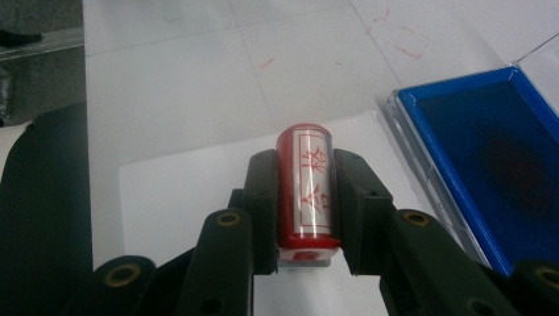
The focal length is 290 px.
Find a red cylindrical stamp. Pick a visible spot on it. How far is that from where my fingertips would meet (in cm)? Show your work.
Where the fingertips would meet: pixel (301, 174), depth ≈ 11.2 cm
Red cylindrical stamp: pixel (307, 216), depth ≈ 8.2 cm
Forward = object depth - fingertip depth = 8.2 - 11.2 = -3.0 cm
Right of the fingertips ≈ -0.1 cm
Down from the fingertips ≈ 1.0 cm
Distance = sqrt(forward^2 + right^2 + down^2) = sqrt((-3.0)^2 + (-0.1)^2 + 1.0^2) = 3.2 cm
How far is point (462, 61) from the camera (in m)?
0.20
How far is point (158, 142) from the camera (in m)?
0.17
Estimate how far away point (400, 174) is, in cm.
16.0
